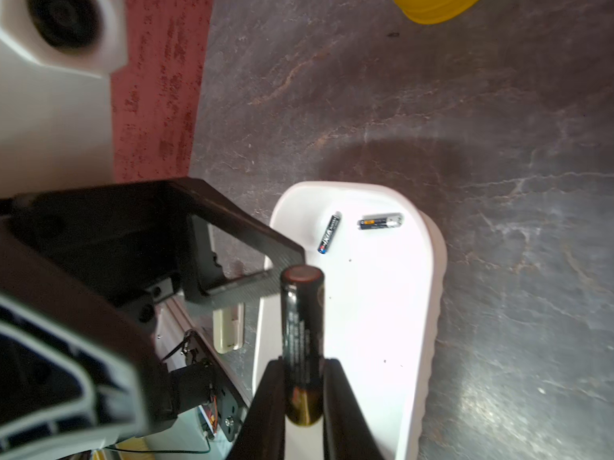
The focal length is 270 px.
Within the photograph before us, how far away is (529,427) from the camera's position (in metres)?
0.182

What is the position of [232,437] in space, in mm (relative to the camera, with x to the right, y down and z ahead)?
(-114, 294, 411)

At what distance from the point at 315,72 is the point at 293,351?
32.7 cm

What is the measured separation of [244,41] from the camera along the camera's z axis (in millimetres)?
445

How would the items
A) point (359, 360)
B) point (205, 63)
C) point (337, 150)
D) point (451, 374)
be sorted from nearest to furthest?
point (451, 374)
point (359, 360)
point (337, 150)
point (205, 63)

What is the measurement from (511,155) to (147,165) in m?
0.645

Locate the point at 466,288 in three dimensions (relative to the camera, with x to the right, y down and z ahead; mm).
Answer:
(122, 42, 209)

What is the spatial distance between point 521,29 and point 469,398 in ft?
0.827

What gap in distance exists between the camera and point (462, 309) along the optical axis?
211 mm

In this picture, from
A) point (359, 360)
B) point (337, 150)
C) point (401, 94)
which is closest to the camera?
point (401, 94)

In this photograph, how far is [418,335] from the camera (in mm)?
168

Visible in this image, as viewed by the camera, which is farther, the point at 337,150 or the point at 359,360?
the point at 337,150

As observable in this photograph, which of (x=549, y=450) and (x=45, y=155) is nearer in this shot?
(x=45, y=155)

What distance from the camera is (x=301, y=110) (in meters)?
0.343

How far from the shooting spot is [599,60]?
0.161 metres

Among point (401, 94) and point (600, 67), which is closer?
point (600, 67)

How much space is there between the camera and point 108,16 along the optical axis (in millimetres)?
92

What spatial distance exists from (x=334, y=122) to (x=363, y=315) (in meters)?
0.199

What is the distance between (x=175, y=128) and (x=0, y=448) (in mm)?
652

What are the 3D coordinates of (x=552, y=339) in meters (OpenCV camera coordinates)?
(0.156, 0.065, 0.175)

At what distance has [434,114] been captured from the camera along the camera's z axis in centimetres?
22.7

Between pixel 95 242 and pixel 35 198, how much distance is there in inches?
0.94

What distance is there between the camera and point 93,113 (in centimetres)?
10.3
